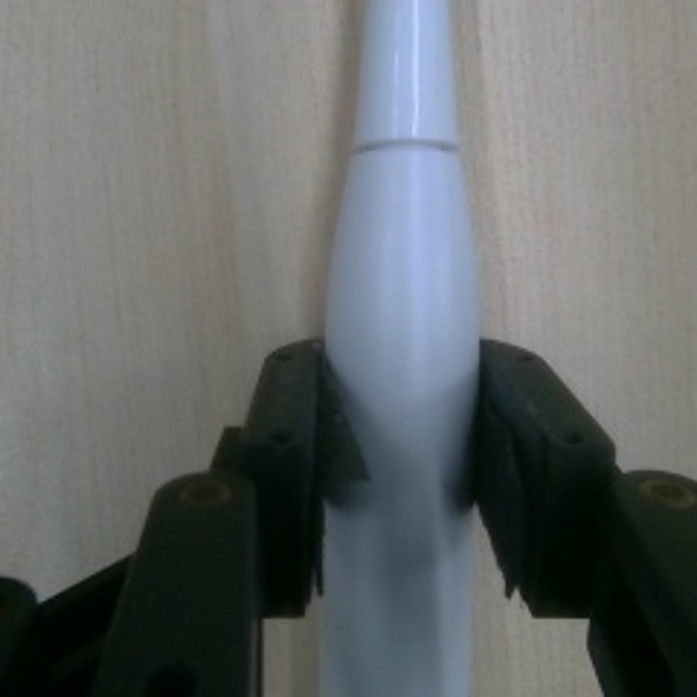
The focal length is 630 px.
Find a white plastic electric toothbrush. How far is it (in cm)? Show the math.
Location: (405, 291)
Opposite edges: (325, 347), (476, 349)
Size in pixels = sqrt((476 - 325)^2 + (349 - 347)^2) = 151 px
Physical size: about 2.1 cm
Depth = focal length * physical size / size in pixels = 630 * 2.1 / 151 = 8.8 cm
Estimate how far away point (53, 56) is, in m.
0.10
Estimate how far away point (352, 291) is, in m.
0.08
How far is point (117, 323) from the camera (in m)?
0.11
